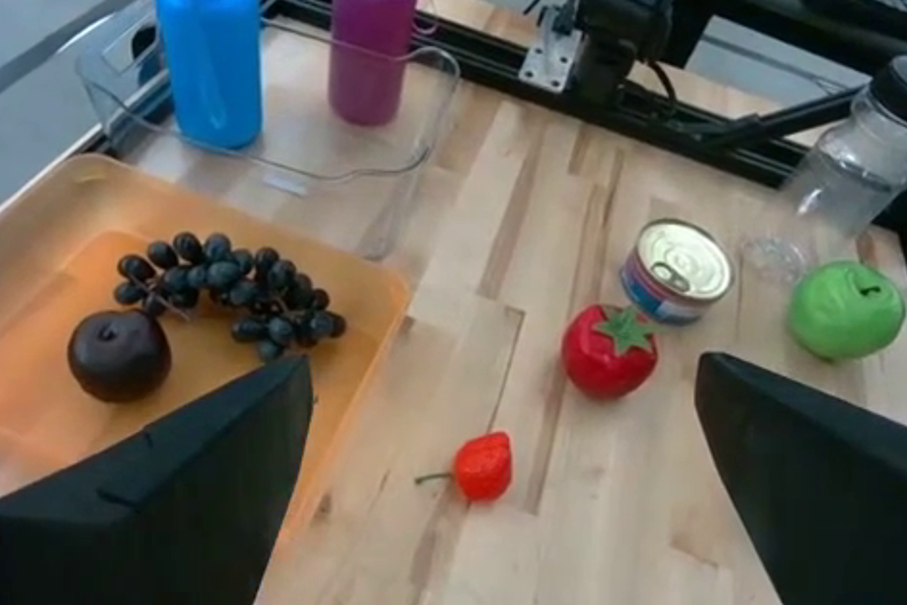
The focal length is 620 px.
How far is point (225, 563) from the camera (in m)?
0.07
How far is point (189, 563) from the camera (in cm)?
6.6
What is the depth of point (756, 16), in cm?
86.7
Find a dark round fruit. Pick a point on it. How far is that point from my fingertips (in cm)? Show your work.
Where the fingertips would meet: at (510, 375), depth: about 11.0 cm
Dark round fruit: at (116, 346), depth: about 36.0 cm
Ahead = object depth - fingertip depth = 36.0 - 11.0 = 25.0 cm
Right of the fingertips: about -20.6 cm
Down from the fingertips: about 2.7 cm
Straight-line distance = sqrt(ahead^2 + right^2 + down^2) = sqrt(25.0^2 + (-20.6)^2 + 2.7^2) = 32.5 cm
